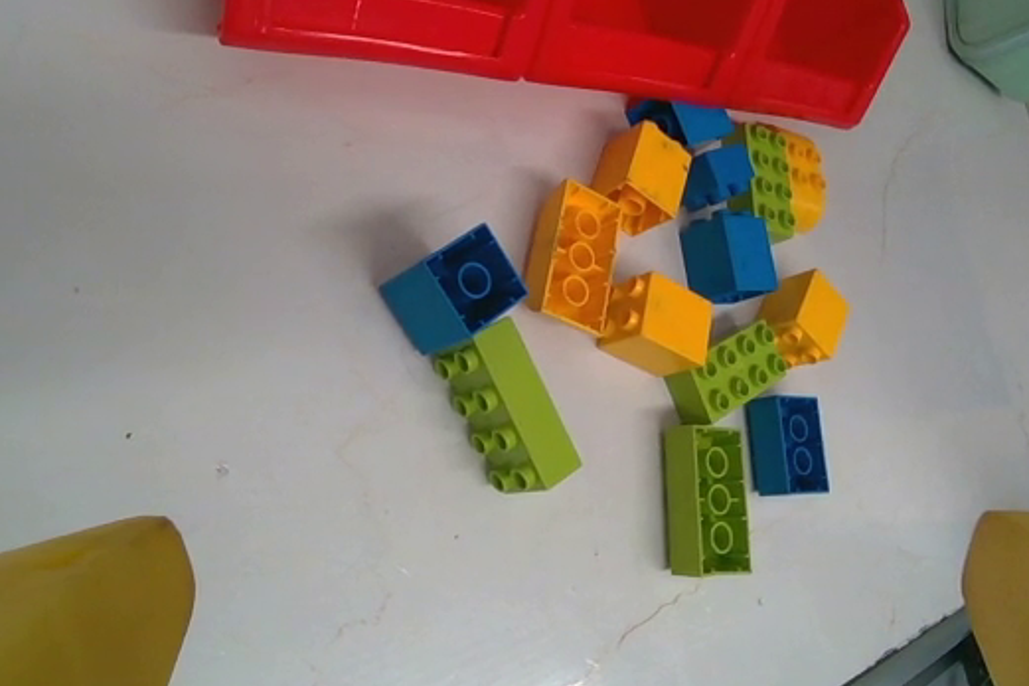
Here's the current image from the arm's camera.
Which side of the image should the blue square brick at 729,265 move toward to become horizontally centred? Left
Someone wants to drag the blue square brick at 729,265 to the blue lego at 467,285. Do they drag it right or left in the picture? Left
The lime long brick at 502,396 is where the blue square brick at 729,265 has to end up. Which way does it move, left or right? Left
Considering the gripper fingers open to 0.06 m, is the blue lego at 467,285 too wide to fit between them? No
Which way does the blue lego at 467,285 have to go in the picture to reach the lime long brick at 502,396? Up or down? Down
Assuming the lime long brick at 502,396 stays put, should the blue square brick at 729,265 be carried down or up in the picture to reach it? Down
